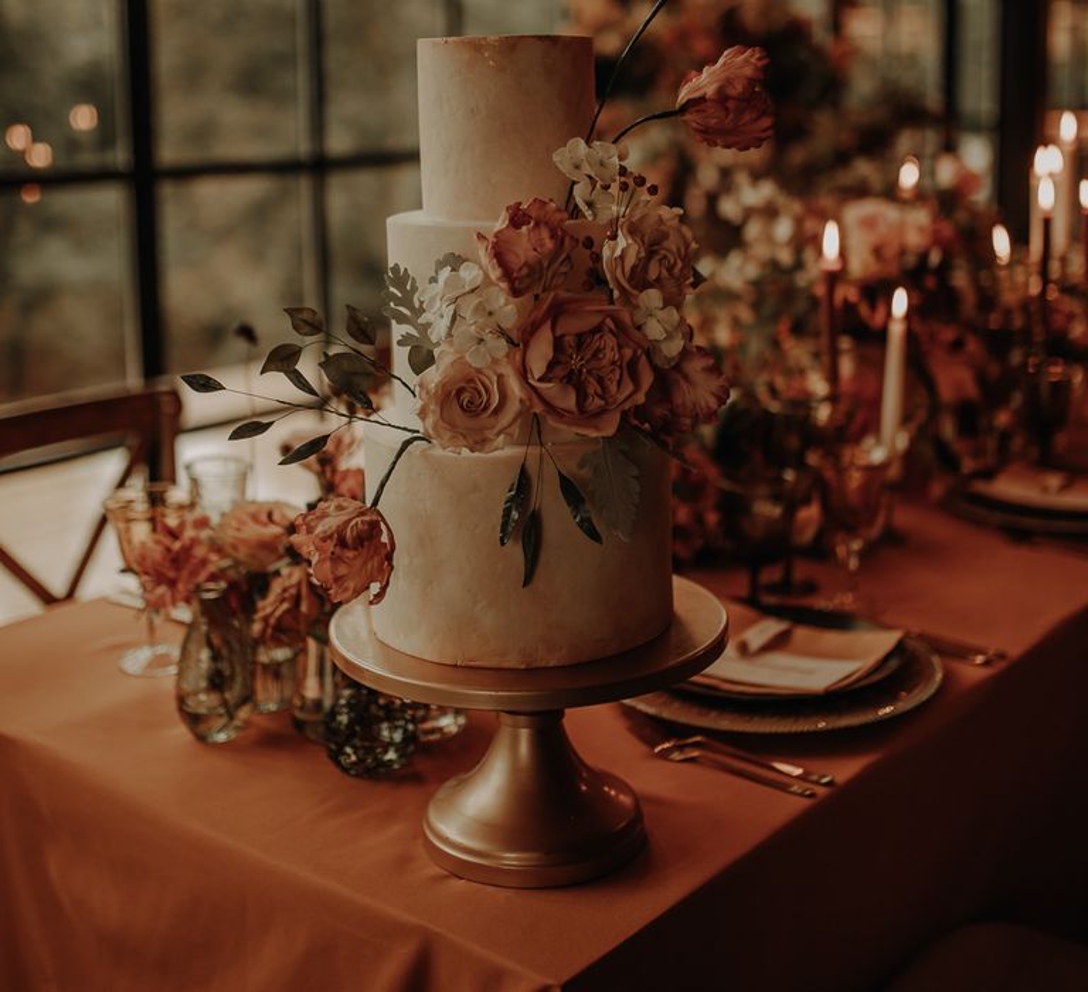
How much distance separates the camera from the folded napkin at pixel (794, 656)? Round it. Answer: 2.2 metres
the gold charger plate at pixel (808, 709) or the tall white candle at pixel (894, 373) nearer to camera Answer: the gold charger plate
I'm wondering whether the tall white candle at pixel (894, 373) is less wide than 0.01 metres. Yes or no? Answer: no
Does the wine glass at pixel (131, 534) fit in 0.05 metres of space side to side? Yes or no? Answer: no
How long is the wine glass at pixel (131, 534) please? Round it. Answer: 0.2 metres
